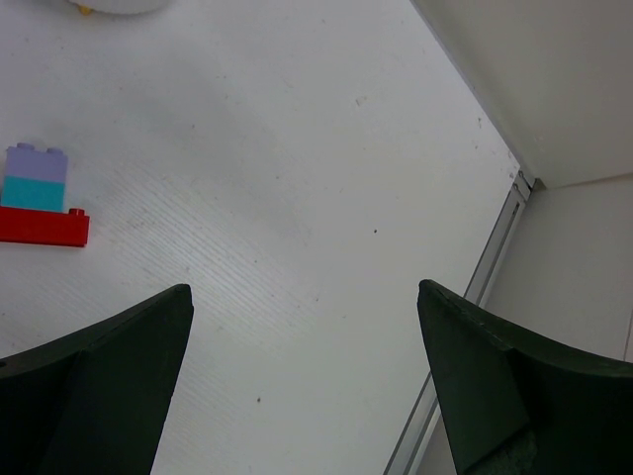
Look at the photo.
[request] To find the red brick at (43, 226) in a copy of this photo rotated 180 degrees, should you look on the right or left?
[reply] right
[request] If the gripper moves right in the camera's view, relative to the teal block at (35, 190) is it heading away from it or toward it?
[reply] away from it
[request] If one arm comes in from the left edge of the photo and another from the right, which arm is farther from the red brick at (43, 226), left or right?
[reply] right
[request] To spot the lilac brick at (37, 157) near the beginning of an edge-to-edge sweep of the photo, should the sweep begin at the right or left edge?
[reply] left
